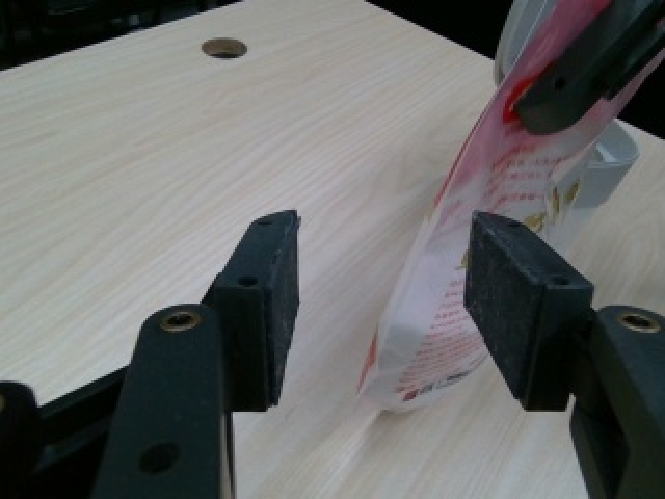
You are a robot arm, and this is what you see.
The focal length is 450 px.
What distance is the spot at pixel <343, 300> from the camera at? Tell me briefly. The depth is 302 mm.
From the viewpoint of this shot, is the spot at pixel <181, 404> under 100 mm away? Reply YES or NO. YES
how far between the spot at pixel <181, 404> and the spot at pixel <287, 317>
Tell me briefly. It comes to 43 mm.
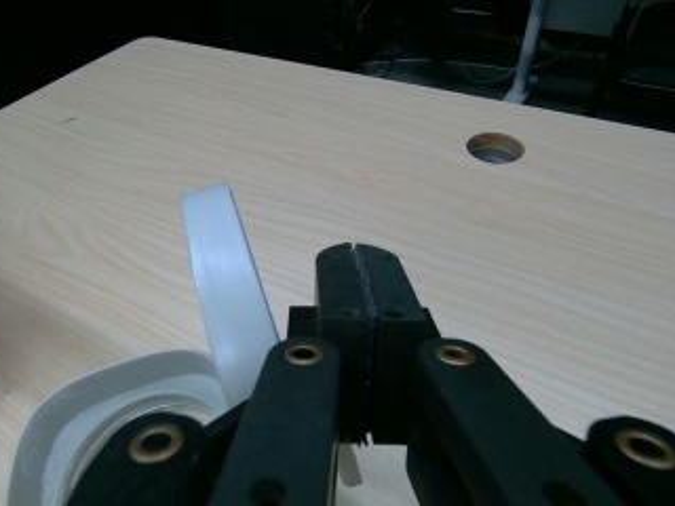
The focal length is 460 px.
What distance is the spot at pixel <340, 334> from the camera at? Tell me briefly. The depth is 81 mm.
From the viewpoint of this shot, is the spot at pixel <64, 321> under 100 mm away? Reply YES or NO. NO
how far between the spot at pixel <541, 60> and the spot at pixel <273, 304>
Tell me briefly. It comes to 1795 mm.
